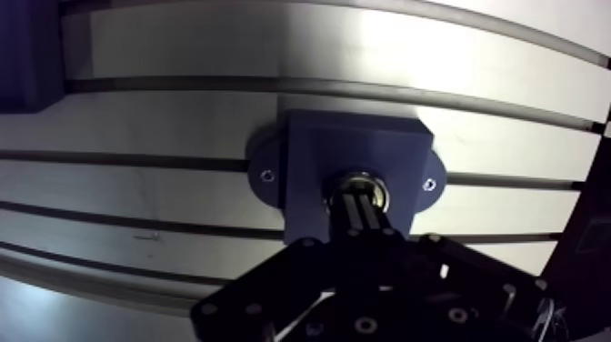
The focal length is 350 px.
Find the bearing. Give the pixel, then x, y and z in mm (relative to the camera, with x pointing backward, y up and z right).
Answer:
(363, 176), at (-177, -1, 36)

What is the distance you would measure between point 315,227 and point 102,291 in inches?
8.02

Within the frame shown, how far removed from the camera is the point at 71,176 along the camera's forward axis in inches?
8.35

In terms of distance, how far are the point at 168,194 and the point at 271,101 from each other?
0.091 meters

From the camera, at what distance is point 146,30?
0.168m

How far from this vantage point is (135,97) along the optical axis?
0.186 metres

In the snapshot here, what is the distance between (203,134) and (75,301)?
0.697 feet

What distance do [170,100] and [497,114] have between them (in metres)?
0.199

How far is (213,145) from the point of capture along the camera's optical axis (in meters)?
0.200

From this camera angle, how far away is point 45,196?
0.221 metres

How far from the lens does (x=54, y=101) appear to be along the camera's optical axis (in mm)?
170

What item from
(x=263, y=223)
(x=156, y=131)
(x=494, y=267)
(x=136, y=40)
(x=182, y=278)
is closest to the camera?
(x=494, y=267)

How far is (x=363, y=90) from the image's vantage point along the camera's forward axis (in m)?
0.189

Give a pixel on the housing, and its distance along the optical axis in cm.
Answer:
(318,150), 17.3 cm

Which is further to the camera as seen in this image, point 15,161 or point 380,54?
point 15,161

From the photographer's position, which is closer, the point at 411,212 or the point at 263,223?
the point at 411,212

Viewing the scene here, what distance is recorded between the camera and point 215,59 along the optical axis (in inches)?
6.94

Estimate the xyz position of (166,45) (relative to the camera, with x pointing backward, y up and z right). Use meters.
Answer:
(-0.172, 0.070, -0.068)

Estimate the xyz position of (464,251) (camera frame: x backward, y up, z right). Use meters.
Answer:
(-0.121, -0.030, 0.066)
